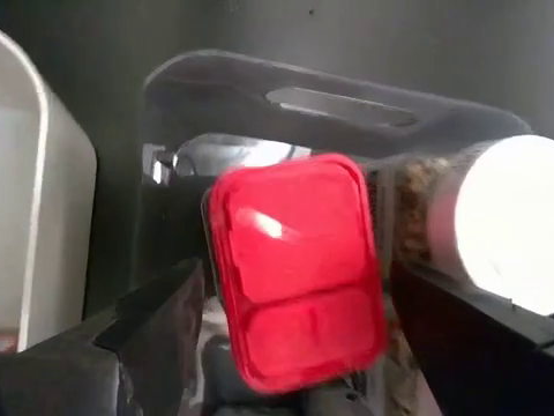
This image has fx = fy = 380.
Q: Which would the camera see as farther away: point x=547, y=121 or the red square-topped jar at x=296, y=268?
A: point x=547, y=121
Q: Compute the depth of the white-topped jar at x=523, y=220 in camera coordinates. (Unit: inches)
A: 3.8
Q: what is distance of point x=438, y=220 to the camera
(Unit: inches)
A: 3.9
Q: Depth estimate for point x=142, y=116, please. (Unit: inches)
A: 7.3
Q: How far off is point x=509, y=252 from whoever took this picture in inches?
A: 3.7
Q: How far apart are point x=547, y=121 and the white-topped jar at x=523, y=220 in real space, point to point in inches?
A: 7.4
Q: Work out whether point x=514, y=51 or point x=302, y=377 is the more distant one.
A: point x=514, y=51
